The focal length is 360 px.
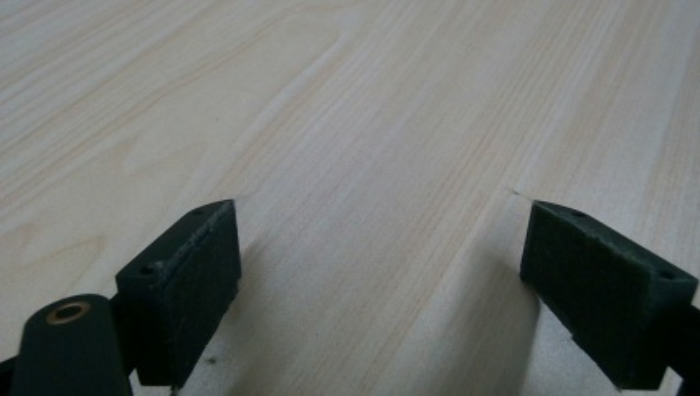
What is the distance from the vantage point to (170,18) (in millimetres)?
155

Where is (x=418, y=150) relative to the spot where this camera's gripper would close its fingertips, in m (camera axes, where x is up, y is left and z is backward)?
(0.024, -0.014, -0.009)

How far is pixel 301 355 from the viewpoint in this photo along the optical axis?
0.093 m

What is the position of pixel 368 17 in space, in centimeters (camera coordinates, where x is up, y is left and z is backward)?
(7.9, -0.8, -15.5)

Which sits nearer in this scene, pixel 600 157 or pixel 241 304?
pixel 241 304

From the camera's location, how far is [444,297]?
100 mm

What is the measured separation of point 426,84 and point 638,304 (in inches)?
3.92

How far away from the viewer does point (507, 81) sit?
0.451 ft

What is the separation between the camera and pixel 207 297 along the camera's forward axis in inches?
2.88

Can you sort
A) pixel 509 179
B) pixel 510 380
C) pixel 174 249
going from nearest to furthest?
pixel 174 249 → pixel 510 380 → pixel 509 179

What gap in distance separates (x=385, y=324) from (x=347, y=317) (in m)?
0.010

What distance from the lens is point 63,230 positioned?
10.9 centimetres

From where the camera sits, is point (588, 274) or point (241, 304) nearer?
point (588, 274)

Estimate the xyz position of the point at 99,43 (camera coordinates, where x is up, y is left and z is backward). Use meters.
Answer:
(0.064, 0.104, -0.147)

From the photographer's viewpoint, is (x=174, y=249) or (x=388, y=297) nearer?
(x=174, y=249)

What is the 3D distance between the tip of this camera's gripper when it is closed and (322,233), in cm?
1.9

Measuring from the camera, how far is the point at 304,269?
0.338 feet

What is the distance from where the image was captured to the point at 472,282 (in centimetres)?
10.2

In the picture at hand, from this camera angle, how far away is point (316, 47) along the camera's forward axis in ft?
0.478

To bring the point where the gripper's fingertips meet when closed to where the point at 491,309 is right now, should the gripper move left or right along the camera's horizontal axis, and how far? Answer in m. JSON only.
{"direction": "right", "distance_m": 0.029}

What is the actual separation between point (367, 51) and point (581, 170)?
0.090 meters

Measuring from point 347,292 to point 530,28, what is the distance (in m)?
0.136

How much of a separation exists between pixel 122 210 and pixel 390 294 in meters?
0.086

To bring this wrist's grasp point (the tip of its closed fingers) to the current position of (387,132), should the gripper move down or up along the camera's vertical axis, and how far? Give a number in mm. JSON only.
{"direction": "up", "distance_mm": 30}

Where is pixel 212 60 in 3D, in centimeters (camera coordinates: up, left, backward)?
(5.5, 5.5, -14.2)

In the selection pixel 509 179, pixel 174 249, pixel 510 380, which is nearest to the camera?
pixel 174 249
